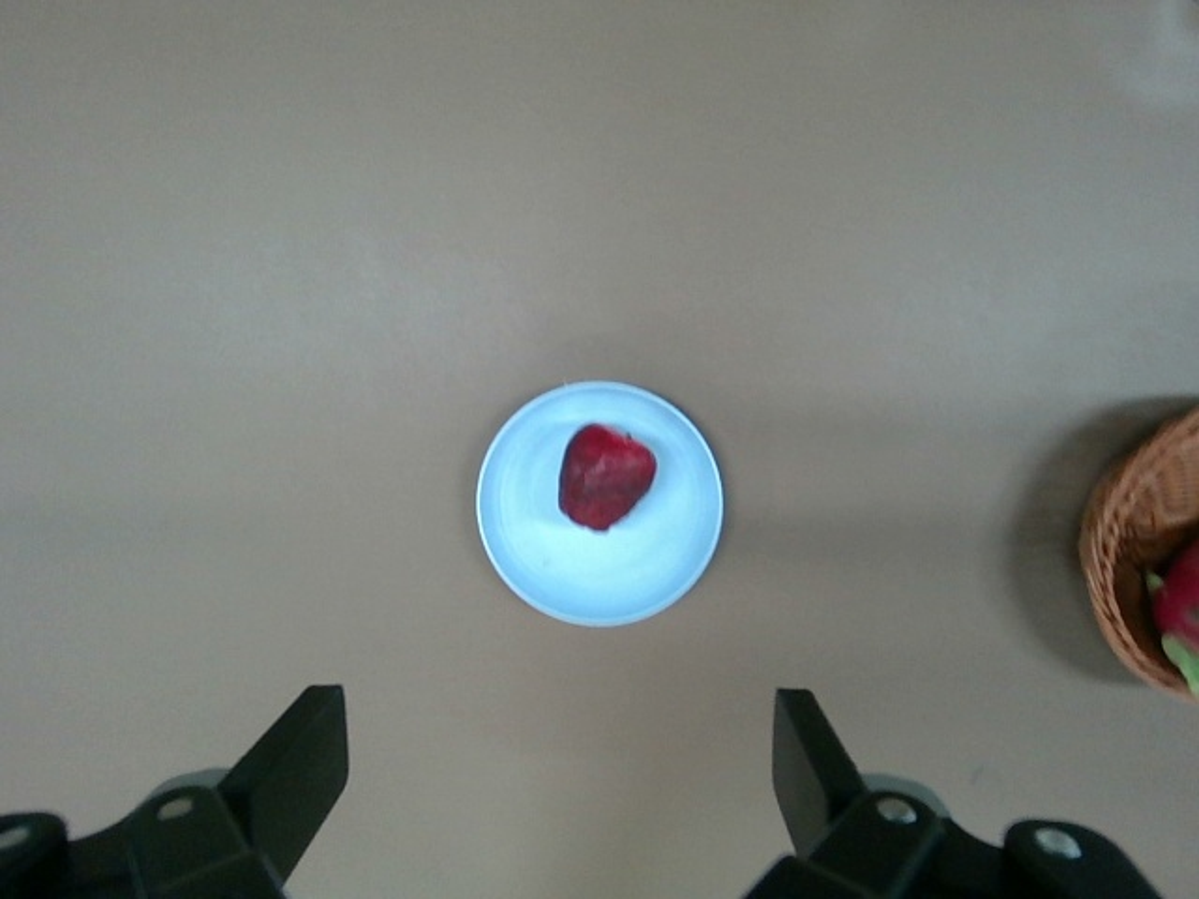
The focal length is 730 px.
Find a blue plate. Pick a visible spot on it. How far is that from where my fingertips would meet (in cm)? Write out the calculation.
Where the fingertips would meet: at (559, 732), depth: about 16.4 cm
Blue plate: at (581, 575), depth: about 61.6 cm
Forward = object depth - fingertip depth = 61.6 - 16.4 = 45.2 cm
Right of the fingertips: about -1.0 cm
Down from the fingertips: about 3.8 cm
Total distance = sqrt(forward^2 + right^2 + down^2) = sqrt(45.2^2 + (-1.0)^2 + 3.8^2) = 45.4 cm
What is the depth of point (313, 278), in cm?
59.0
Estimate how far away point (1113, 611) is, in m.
0.562
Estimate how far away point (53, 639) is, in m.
0.633
